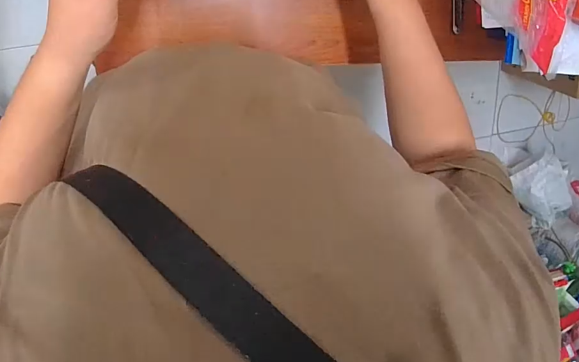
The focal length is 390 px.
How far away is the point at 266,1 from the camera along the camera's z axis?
45.8 centimetres

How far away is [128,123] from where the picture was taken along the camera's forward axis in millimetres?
234

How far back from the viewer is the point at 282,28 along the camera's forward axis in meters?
0.48

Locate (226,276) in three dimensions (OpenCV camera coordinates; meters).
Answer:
(-0.025, 0.042, 0.166)

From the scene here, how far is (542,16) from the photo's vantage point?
44.9cm

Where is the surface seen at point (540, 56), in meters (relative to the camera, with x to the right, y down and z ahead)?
(0.367, -0.147, 0.457)

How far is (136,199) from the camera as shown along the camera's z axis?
0.596 feet

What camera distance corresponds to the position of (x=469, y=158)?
339 millimetres

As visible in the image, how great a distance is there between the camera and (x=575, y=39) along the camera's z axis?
19.50 inches

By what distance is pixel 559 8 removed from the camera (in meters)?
0.45

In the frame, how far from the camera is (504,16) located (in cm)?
43.5

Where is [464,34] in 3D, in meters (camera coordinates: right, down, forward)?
(0.284, -0.209, 0.542)
